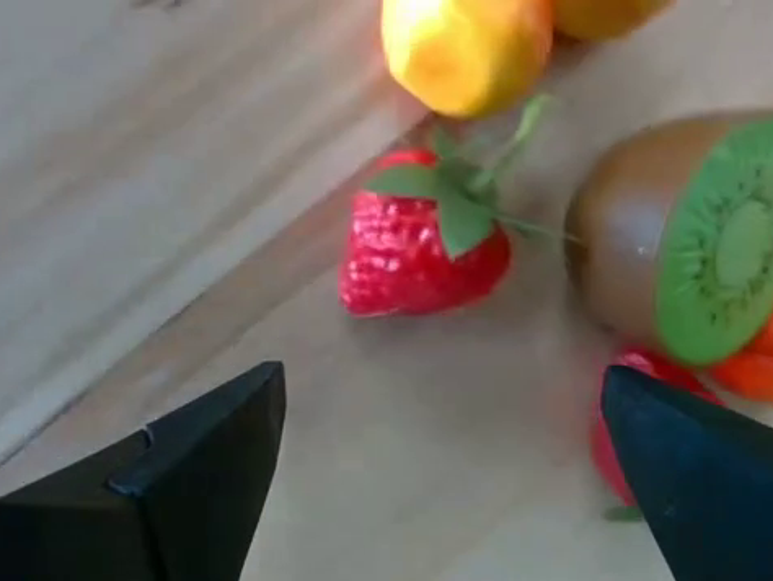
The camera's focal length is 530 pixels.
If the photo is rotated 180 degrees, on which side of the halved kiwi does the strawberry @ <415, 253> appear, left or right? Right.
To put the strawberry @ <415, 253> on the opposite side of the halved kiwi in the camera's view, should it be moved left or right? Right.
